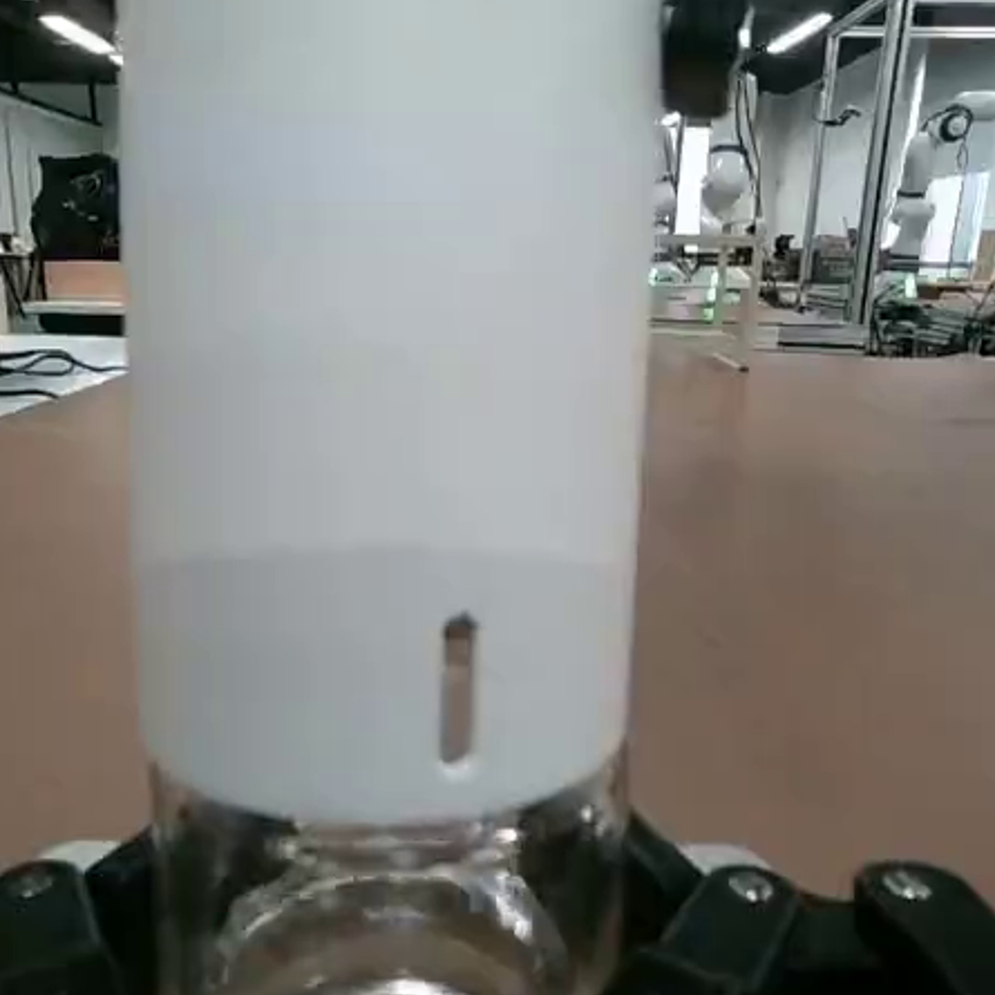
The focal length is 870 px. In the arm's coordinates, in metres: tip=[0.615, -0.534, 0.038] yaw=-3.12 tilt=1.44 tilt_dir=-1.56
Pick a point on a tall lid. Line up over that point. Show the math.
Tall lid: at (392, 347)
Spot straight below the gripper: (418, 961)
Offset right in the picture ≈ 0.001 m
Offset up in the picture ≈ -0.059 m, ignoring height (the point only appears above the landing spot because of the viewpoint)
Picture right, in the arm's axes = (cos(yaw), sin(yaw)) = (cos(-3.12), sin(-3.12)) = (-1.000, -0.022)
Picture up, in the arm's axes = (-sin(yaw), cos(yaw)) = (0.022, -1.000)
Move = offset right × picture right + offset up × picture up = 0.001 × (-1.000, -0.022) + (-0.059) × (0.022, -1.000) = (-0.002, 0.059) m
Goal = tip + move = (0.615, -0.534) + (-0.002, 0.059) = (0.613, -0.475) m
Length of the move = √((-0.002)² + 0.059²) = 0.059 m
Already lined up (within 0.02 m)? 0.059 ≥ 0.02, so no
